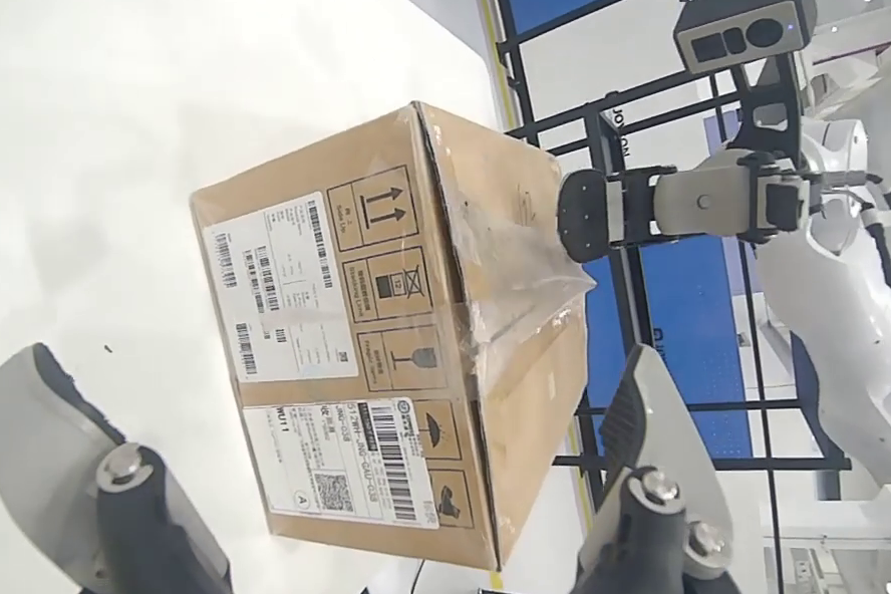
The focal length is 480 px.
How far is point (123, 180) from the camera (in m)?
0.26
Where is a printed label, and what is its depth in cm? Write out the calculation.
Pixel: (277, 280)
Edge pixels: (262, 210), (297, 379)
Size in pixels = √((297 − 262)² + (379 − 210)²) = 173 px
Physical size ≈ 9.9 cm
Distance from the camera = focal length × physical size ÷ size in pixels = 480 × 9.9 ÷ 173 = 27.5 cm
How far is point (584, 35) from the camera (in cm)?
281.9
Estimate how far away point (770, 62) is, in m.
0.28
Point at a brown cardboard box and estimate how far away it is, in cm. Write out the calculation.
Pixel: (397, 291)
Edge pixels: (361, 126), (469, 565)
Size in pixels = √((469 − 361)² + (565 − 126)²) = 452 px
Physical size ≈ 23.2 cm
Distance from the camera = focal length × physical size ÷ size in pixels = 480 × 23.2 ÷ 452 = 24.6 cm
